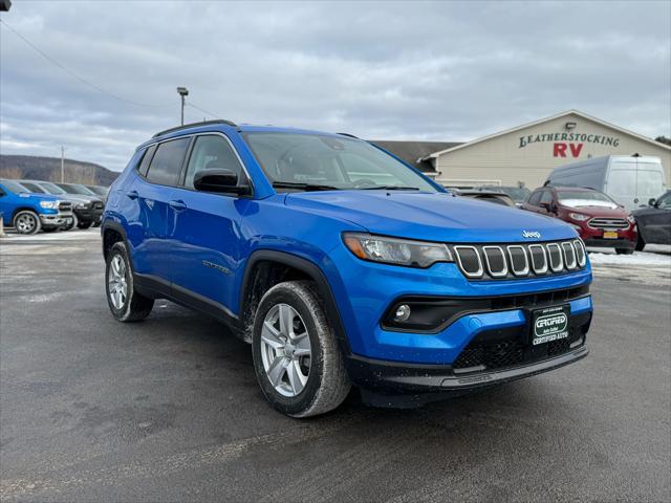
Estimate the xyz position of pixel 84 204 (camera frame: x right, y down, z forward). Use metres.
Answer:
(-8.97, -1.67, 19.05)

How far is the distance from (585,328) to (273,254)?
1882 millimetres

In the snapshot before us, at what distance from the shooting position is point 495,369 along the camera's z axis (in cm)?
262

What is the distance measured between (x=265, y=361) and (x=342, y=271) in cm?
92

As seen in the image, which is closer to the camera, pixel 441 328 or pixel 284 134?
pixel 441 328

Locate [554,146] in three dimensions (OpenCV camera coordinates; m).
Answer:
(13.47, -6.49, 32.84)

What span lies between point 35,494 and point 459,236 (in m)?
2.22

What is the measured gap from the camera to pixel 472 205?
3207mm

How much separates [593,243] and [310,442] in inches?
419

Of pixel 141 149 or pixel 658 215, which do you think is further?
pixel 658 215

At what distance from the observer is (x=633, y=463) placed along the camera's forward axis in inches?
104

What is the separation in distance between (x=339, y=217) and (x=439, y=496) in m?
1.38

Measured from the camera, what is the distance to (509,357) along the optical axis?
2.69 meters

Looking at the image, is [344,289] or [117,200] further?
[117,200]

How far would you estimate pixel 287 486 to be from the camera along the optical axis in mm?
2385

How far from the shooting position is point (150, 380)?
364cm

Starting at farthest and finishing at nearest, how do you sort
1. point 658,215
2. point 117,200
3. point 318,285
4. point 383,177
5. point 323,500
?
point 658,215, point 117,200, point 383,177, point 318,285, point 323,500

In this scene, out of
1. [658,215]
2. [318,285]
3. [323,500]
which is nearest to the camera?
[323,500]

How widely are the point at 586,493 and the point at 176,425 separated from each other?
209 cm

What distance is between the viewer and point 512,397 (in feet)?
11.4

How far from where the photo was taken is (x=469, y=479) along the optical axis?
2473 mm

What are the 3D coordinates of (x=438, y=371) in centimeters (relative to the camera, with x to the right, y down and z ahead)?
(48, 56, 249)

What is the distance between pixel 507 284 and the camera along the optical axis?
2.59 metres
